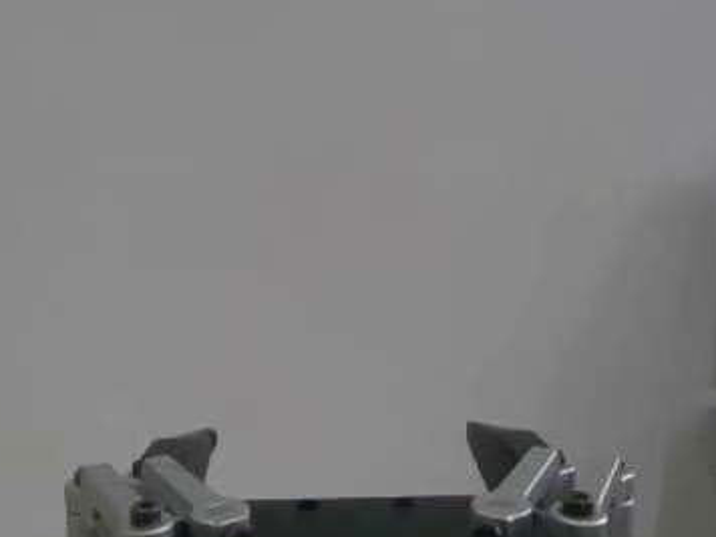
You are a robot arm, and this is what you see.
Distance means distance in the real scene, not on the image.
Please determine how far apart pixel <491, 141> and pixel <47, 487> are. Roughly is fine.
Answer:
Straight line: 53 centimeters.
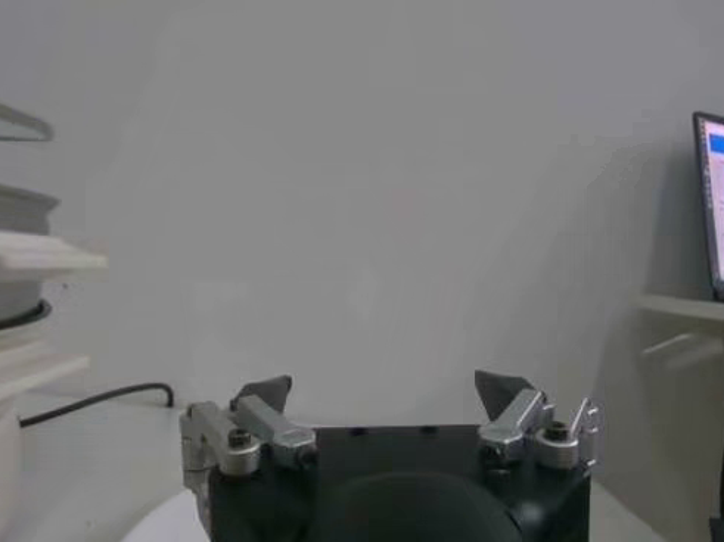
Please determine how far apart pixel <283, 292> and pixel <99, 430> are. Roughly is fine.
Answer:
Straight line: 25 centimeters.
